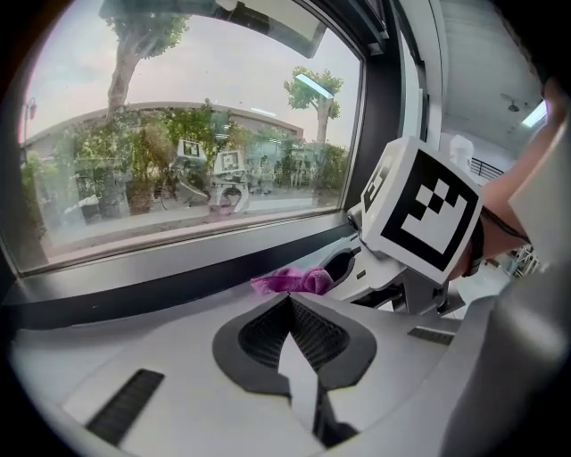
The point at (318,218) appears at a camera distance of 34.4 centimeters.
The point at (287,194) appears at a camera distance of 30.2 centimeters.
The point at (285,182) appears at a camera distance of 28.5 centimeters.
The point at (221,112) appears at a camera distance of 15.8 centimeters.
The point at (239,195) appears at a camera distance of 23.6 centimeters.
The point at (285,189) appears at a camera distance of 29.4 centimeters.
